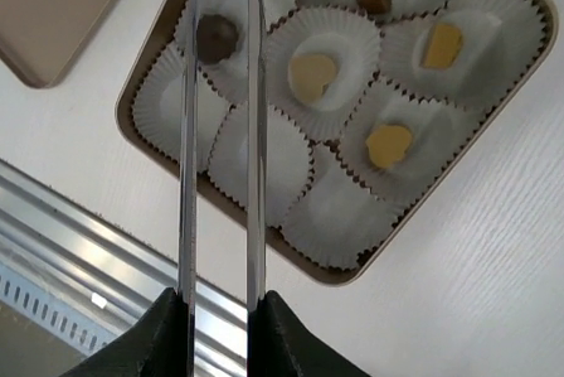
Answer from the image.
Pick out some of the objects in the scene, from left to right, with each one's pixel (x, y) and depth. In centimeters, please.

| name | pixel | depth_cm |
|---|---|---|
| white paper liner | [157, 105] | 33.7 |
| brown chocolate candy | [217, 35] | 30.7 |
| white paper liner | [288, 156] | 30.5 |
| beige round candy | [310, 75] | 30.0 |
| white paper liner | [338, 220] | 30.8 |
| white paper liner | [349, 38] | 27.9 |
| beige round candy | [387, 145] | 29.5 |
| white paper liner | [439, 129] | 28.1 |
| yellow candy piece | [445, 42] | 26.8 |

